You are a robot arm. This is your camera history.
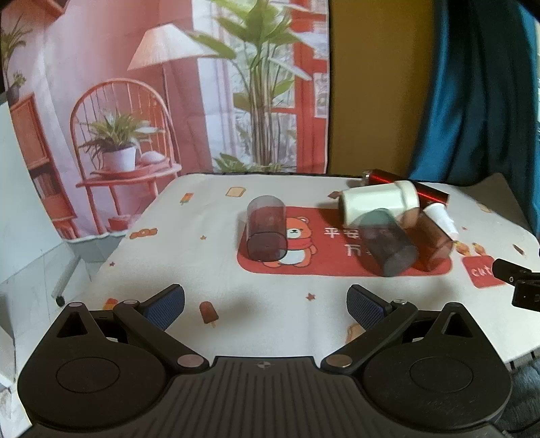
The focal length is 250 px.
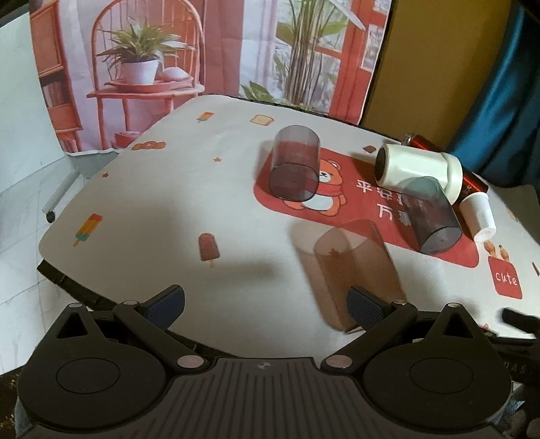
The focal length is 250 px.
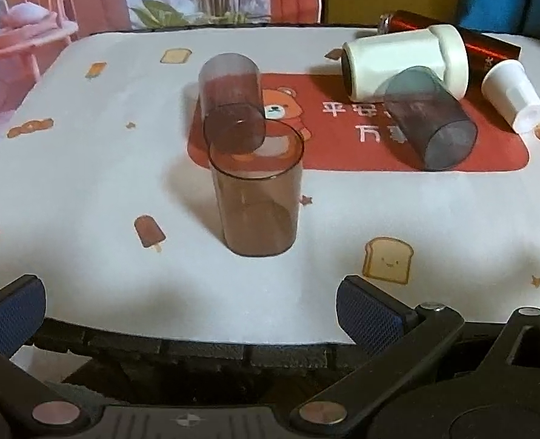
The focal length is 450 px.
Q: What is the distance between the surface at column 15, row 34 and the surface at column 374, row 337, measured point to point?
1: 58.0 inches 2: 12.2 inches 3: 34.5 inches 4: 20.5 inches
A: 3
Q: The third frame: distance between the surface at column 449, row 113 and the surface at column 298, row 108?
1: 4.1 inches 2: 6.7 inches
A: 2
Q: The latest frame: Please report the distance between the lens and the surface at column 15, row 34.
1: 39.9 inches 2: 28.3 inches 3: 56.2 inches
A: 2
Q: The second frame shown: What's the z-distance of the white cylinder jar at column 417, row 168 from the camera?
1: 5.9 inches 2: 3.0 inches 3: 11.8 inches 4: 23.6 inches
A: 3
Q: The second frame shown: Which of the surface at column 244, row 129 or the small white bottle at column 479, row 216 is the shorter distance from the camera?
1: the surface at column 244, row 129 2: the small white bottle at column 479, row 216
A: 2
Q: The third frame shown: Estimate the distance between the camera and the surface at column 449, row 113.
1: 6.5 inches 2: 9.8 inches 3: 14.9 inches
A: 3
